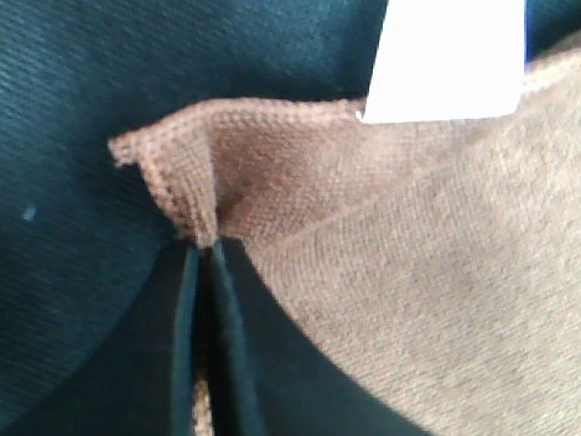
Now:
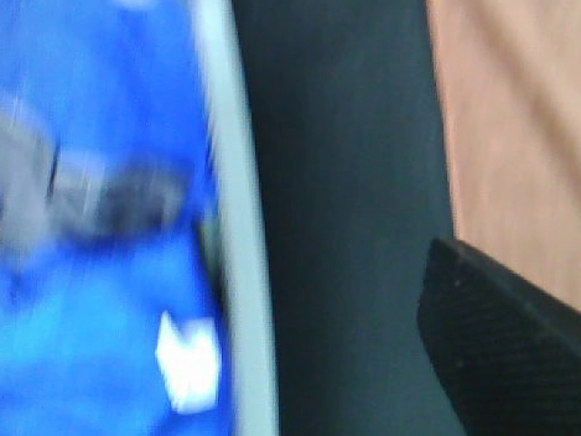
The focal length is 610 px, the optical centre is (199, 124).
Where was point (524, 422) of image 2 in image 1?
on the gripper
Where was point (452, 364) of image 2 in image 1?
on the gripper
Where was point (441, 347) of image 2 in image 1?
on the gripper
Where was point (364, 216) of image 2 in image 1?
out of view
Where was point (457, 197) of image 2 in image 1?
out of view
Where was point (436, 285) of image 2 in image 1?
on the gripper
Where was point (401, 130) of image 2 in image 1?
out of view
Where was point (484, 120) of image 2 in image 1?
out of view
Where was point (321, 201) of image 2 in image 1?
out of view
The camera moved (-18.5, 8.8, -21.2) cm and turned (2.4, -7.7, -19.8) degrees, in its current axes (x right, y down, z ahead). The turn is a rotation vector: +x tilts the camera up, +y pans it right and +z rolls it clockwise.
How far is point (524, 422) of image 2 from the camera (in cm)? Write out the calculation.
Match in image 1: it moves with the camera, so can't triangulate
Depth by eye ≈ 8.9 cm
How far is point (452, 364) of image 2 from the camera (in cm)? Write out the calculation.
Match in image 1: it moves with the camera, so can't triangulate
Depth by eye ≈ 11.0 cm
